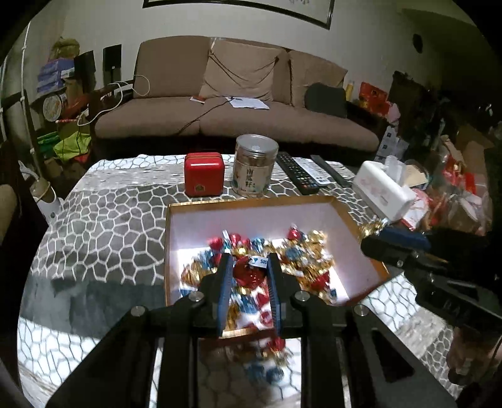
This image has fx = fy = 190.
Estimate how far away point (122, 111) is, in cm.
78.6
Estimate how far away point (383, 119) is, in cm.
107.9
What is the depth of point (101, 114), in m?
0.706
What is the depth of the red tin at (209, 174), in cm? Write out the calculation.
True size ≈ 7.3 cm
Opposite edges: (184, 174), (224, 174)
Size in pixels = 224 - 184 = 40 px
Distance from the camera = focal length · true size / size in pixels = 190 · 7.3 / 40 = 34.7 cm
